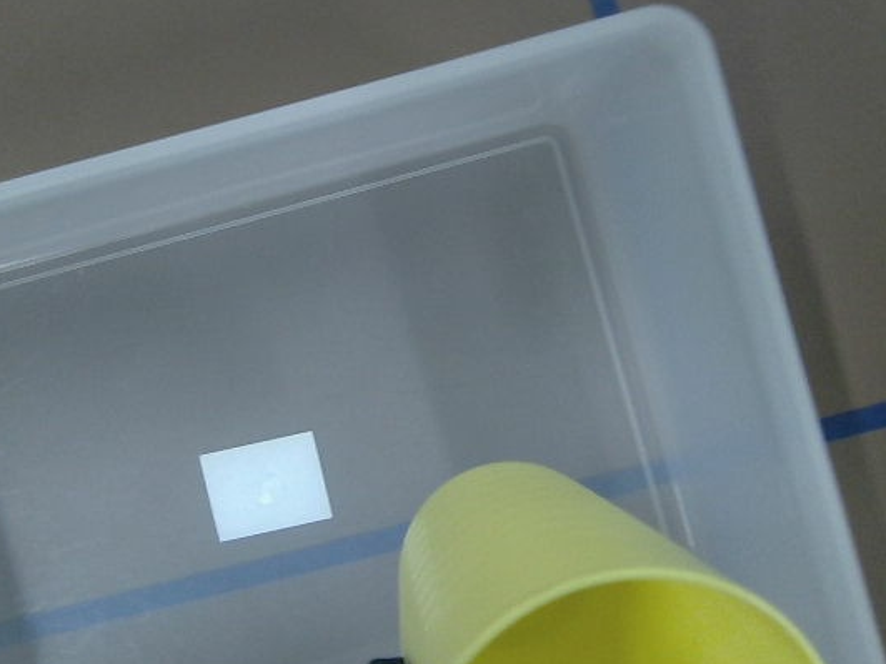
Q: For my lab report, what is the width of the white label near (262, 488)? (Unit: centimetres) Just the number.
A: 4.6
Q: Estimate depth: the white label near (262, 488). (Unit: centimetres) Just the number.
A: 30.3
